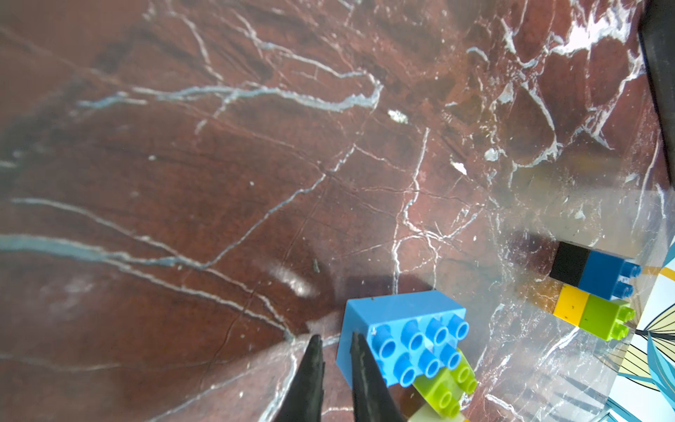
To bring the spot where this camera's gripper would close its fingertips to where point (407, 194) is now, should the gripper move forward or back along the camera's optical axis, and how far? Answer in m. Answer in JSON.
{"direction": "forward", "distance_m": 0.019}

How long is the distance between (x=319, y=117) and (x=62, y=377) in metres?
0.108

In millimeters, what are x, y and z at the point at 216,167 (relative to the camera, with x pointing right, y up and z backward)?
(-38, 13, -75)

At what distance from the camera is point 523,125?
5.77 inches

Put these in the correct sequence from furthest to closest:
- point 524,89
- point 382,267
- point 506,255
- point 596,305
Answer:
point 596,305 → point 506,255 → point 524,89 → point 382,267

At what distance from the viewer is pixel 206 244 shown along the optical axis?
0.258 feet

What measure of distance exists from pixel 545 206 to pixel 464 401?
158mm

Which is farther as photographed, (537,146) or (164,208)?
(537,146)

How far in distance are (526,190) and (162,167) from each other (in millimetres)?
206

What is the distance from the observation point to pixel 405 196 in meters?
0.114

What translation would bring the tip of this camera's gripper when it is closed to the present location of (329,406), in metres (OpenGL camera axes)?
(-0.003, -0.044, -0.025)

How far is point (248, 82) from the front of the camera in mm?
74

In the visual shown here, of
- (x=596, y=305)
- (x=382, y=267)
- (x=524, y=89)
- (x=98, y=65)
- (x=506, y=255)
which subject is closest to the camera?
(x=98, y=65)

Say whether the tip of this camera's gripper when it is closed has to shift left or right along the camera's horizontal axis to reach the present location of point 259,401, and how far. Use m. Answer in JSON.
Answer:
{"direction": "left", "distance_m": 0.033}

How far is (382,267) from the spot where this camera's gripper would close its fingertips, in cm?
3.9

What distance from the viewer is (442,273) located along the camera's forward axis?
14.0cm

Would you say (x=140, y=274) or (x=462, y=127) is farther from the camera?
(x=462, y=127)

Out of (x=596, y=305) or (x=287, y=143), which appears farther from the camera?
(x=596, y=305)

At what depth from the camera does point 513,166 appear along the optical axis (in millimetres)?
150

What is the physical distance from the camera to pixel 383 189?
0.351 feet

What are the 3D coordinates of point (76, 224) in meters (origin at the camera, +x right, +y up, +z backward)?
(-0.070, -0.004, -0.063)

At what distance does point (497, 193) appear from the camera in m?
0.149

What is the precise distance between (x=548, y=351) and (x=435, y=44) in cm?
32.0

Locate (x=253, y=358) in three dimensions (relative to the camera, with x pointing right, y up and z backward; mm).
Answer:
(-33, -56, -95)

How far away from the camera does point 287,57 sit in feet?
0.255

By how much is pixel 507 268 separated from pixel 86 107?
0.232 m

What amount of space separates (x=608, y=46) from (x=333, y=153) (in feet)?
0.781
